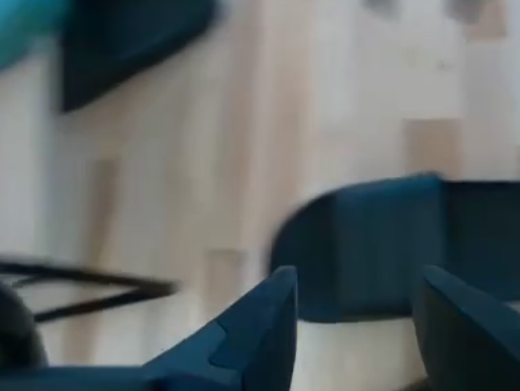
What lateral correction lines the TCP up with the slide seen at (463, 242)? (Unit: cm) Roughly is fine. right: 9 centimeters
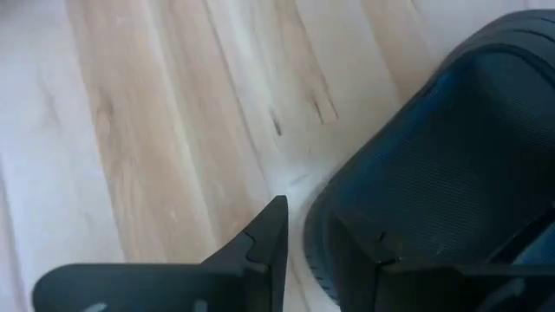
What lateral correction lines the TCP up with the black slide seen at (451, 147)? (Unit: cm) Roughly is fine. right: 7 centimeters
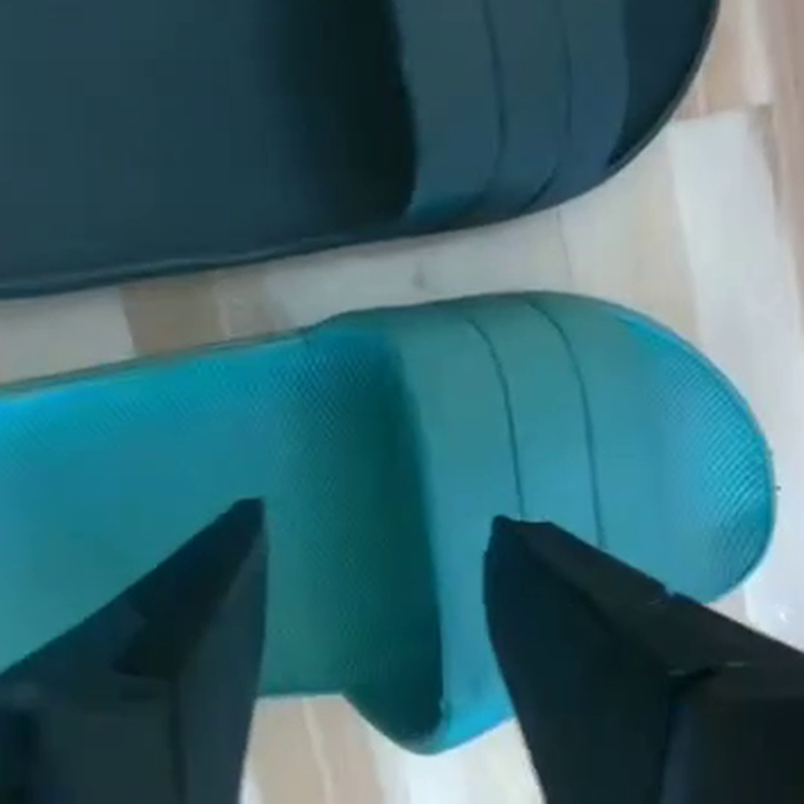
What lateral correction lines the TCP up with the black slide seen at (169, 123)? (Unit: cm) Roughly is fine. left: 4 centimeters
